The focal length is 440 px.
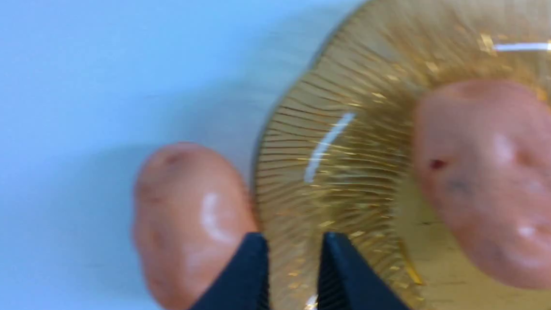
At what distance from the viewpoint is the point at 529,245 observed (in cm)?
17.3

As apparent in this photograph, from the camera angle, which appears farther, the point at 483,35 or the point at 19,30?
the point at 19,30

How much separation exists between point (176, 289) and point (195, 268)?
0.014 m

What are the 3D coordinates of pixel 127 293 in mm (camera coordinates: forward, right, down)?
(268, -89, 84)

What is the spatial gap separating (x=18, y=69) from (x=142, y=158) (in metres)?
0.093

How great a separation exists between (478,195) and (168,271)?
0.140m

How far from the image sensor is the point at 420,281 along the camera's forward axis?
22.5 cm

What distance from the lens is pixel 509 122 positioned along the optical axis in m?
0.182

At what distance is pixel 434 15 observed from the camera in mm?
214

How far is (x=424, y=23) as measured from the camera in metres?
0.216

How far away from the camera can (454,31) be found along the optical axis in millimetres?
214

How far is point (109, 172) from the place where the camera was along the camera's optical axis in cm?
26.1

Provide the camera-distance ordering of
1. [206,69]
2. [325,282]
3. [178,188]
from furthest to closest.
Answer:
1. [206,69]
2. [178,188]
3. [325,282]

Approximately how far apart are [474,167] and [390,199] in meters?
0.053

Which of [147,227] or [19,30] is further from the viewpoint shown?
[19,30]

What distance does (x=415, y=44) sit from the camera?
0.712 feet

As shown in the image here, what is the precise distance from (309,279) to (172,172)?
0.300 ft

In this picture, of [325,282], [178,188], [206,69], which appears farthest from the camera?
[206,69]

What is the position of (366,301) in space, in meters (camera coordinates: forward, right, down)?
(0.080, 0.017, 0.027)

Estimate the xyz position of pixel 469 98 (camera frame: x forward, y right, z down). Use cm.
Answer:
(19.1, 8.5, -2.5)

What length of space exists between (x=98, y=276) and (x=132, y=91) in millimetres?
116

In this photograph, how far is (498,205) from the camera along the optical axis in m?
0.178

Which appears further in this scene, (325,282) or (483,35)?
(483,35)
